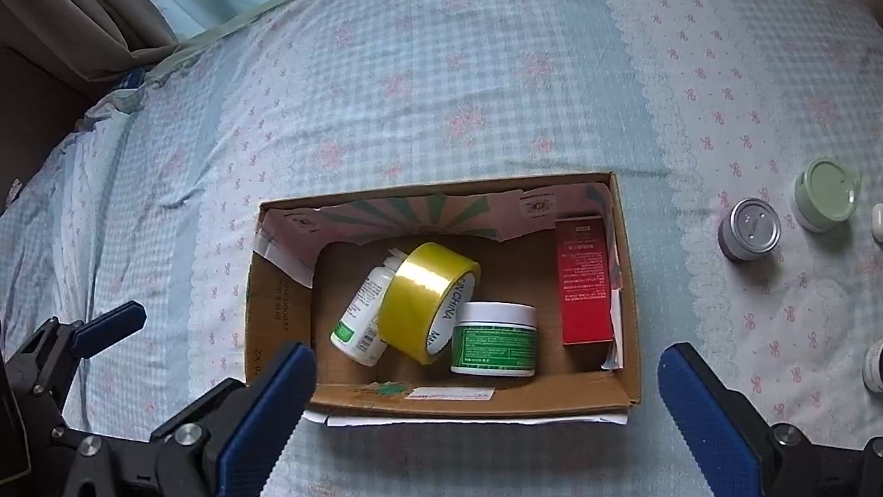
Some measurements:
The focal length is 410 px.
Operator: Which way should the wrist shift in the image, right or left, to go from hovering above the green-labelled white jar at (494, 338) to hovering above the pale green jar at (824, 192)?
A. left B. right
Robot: B
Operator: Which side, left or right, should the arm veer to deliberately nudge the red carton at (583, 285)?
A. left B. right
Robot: B
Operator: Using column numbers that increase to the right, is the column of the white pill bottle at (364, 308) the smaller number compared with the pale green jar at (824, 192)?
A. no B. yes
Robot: B
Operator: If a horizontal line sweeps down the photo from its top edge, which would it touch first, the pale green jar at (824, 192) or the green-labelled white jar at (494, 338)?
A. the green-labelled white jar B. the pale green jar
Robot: B
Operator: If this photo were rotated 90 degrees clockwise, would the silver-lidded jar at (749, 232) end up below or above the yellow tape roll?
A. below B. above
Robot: A
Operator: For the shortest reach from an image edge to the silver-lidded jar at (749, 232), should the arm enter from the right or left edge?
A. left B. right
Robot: B
